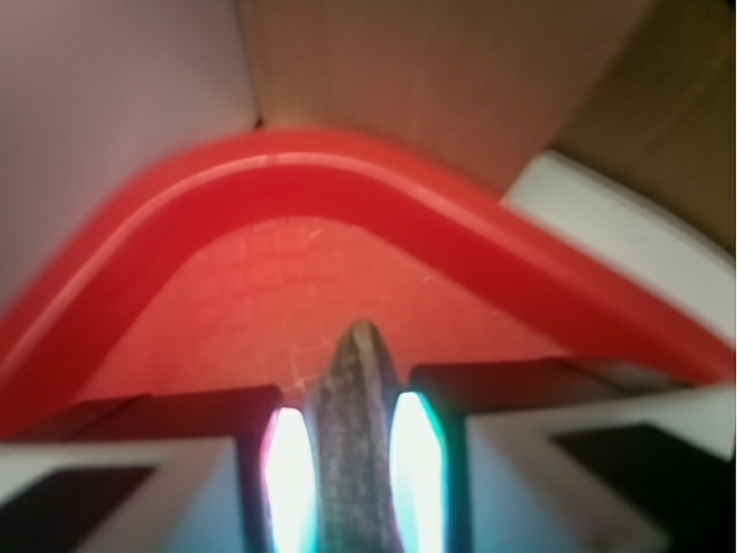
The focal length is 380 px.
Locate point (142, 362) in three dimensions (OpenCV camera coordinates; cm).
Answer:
(-5.1, 2.0, 9.0)

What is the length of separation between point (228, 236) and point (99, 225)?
0.03m

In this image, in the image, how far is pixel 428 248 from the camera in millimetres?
98

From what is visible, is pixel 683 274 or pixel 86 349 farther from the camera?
pixel 683 274

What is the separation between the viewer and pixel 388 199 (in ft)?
0.31

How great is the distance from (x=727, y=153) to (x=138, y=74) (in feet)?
0.49

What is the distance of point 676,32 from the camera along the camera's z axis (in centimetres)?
7.7

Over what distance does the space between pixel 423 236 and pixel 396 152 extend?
22 mm

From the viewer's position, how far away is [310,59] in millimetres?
90

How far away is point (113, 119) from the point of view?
0.08 metres

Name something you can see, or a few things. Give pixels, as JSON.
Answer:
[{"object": "wood chip", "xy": [356, 438]}]

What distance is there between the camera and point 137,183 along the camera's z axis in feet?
0.30

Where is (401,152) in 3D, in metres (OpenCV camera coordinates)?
(0.013, -0.032, 0.094)

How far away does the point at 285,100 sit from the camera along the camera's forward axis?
0.11m

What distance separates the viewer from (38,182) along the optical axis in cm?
7.4

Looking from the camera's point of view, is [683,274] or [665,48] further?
[683,274]
